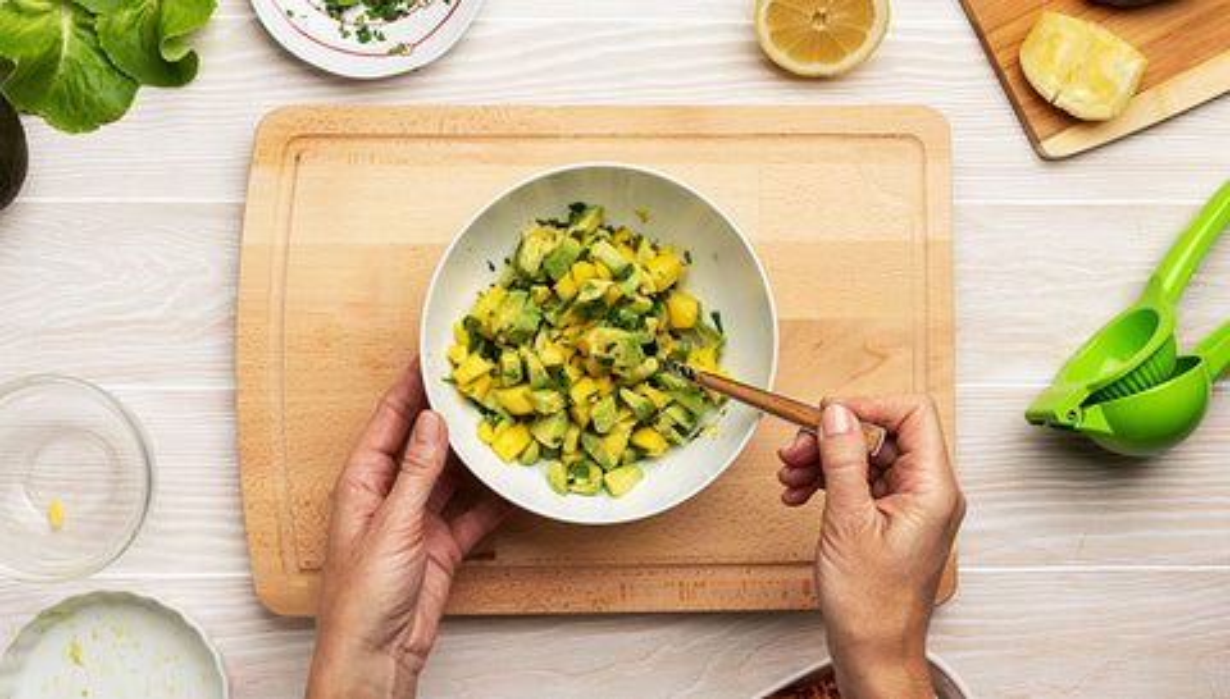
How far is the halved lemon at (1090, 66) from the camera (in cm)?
83.8
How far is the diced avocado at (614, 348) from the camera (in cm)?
75.9
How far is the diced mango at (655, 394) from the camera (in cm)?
78.0
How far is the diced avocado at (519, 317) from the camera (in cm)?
77.2
